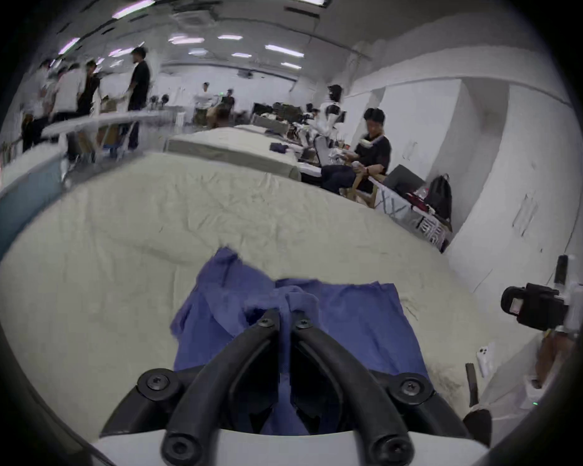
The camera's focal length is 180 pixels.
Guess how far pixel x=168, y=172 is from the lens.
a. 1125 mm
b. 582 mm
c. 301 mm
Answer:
b. 582 mm
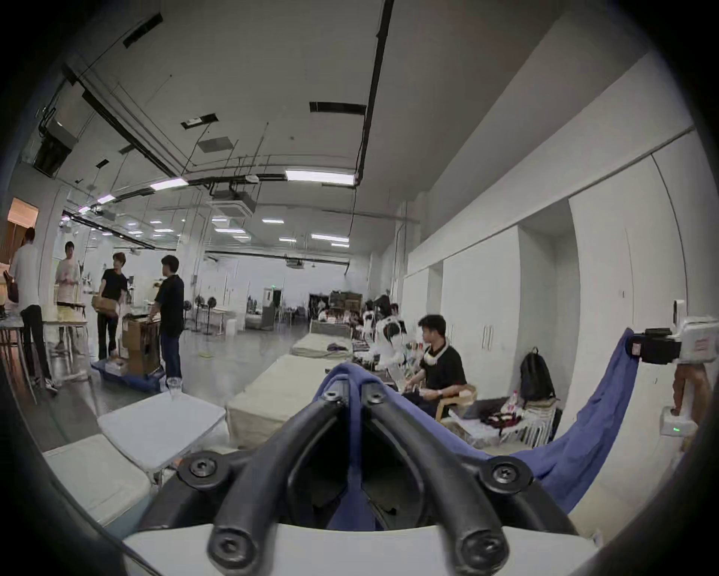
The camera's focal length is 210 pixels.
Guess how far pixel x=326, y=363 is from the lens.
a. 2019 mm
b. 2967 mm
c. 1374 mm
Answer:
b. 2967 mm
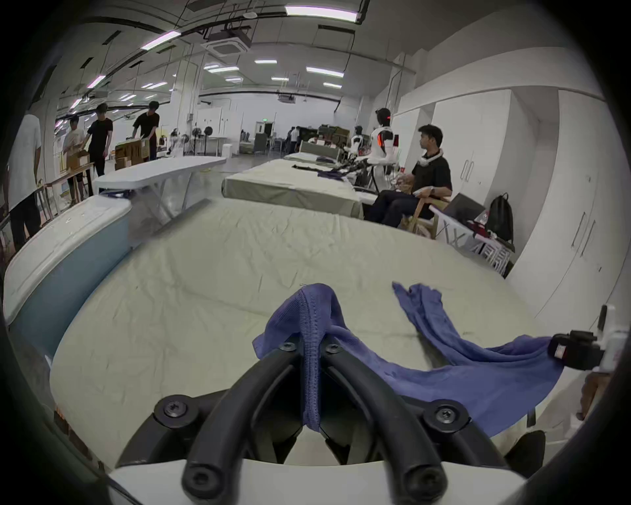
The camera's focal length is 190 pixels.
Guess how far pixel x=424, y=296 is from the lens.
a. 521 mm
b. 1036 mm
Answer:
a. 521 mm
